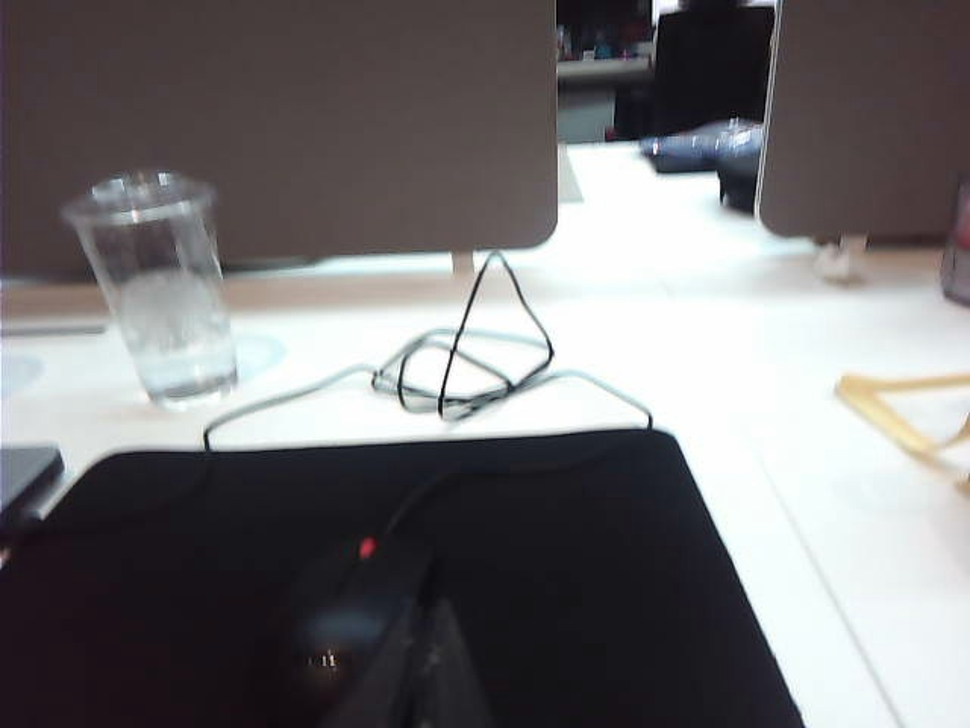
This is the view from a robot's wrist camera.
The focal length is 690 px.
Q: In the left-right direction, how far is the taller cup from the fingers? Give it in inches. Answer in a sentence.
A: I need to move sideways to line up with the taller cup, and the move is 8.6 inches to the left.
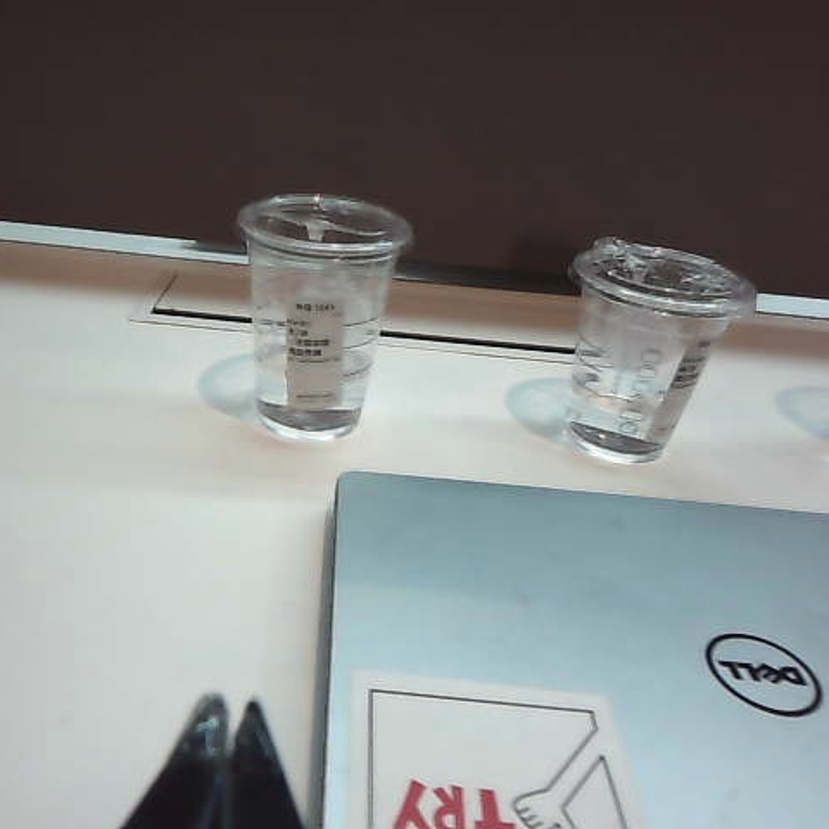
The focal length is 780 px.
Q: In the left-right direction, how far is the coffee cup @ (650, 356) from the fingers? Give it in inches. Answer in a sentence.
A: I need to move sideways to line up with the coffee cup @ (650, 356), and the move is 7.4 inches to the right.
